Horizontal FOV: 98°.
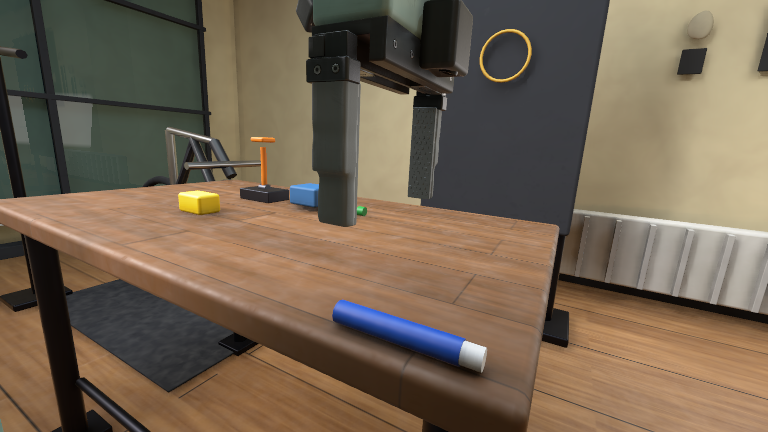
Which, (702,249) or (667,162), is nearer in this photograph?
(702,249)

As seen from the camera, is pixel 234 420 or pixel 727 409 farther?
pixel 727 409

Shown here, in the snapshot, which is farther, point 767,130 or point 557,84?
point 767,130

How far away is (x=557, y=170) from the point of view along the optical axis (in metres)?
1.709

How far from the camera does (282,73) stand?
12.315 feet

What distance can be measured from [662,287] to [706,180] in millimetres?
762

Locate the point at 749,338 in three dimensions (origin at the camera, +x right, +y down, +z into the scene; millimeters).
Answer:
(2075, 696, 1889)

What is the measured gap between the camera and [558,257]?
1.793 metres

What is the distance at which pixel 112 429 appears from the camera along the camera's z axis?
1.106m

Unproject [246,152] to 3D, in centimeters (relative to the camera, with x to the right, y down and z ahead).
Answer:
(-175.9, -81.2, 425.5)

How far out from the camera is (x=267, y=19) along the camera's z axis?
372.9 centimetres

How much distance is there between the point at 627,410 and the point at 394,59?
1.718m

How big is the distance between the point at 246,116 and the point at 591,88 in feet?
12.394

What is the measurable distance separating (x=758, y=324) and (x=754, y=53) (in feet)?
5.392

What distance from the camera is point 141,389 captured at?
1.304m

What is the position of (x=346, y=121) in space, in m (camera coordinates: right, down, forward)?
(-0.018, -0.046, 0.163)

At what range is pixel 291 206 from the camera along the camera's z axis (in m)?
0.992

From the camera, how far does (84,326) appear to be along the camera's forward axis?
65.92 inches

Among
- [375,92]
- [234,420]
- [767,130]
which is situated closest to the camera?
[234,420]

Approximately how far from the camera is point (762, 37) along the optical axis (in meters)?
1.956

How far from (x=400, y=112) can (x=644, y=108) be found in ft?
6.092

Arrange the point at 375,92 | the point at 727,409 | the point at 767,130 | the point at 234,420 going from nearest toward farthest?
the point at 234,420
the point at 727,409
the point at 767,130
the point at 375,92

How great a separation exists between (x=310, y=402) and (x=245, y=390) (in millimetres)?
273
